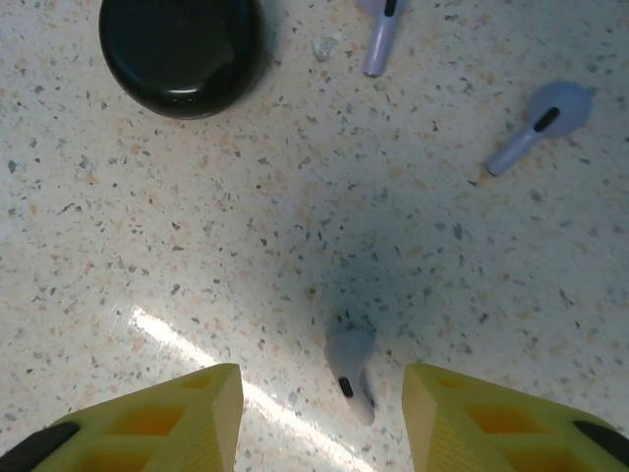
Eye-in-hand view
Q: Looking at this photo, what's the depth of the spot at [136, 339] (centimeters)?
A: 13.6
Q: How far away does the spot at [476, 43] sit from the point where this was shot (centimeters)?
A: 11.9
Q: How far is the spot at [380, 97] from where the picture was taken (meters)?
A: 0.122
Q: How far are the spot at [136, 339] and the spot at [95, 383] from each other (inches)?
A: 0.9
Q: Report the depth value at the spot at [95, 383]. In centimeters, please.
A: 13.8
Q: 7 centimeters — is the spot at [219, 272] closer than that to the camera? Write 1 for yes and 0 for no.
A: 0
